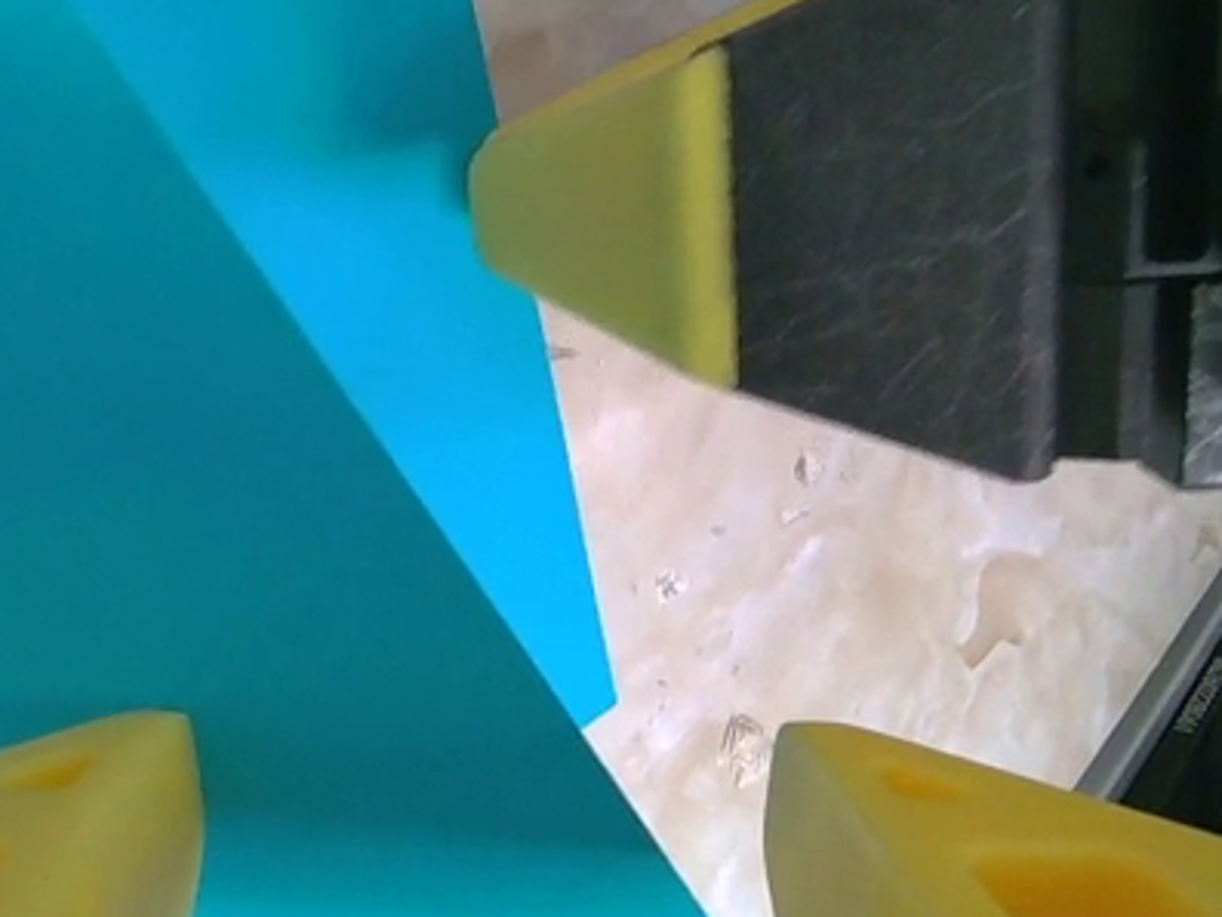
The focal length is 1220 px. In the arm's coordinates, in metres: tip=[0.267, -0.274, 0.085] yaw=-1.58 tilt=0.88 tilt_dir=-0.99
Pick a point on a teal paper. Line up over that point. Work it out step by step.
Teal paper: pixel (103, 401)
Where the gripper would land: (486, 775)
Error right in the picture ≈ -0.022 m
Error up in the picture ≈ 0.030 m
Picture right, in the arm's axes = (cos(yaw), sin(yaw)) = (cos(-1.58), sin(-1.58)) = (-0.009, -1.000)
Picture up, in the arm's axes = (-sin(yaw), cos(yaw)) = (1.000, -0.009)
Move = error right × picture right + error up × picture up = -0.022 × (-0.009, -1.000) + 0.030 × (1.000, -0.009) = (0.030, 0.022) m
Goal = tip + move = (0.267, -0.274) + (0.030, 0.022) = (0.297, -0.252) m
Distance to move = √(0.030² + 0.022²) = 0.037 m
Lined up before the move (within 0.02 m)? 0.037 ≥ 0.02, so no
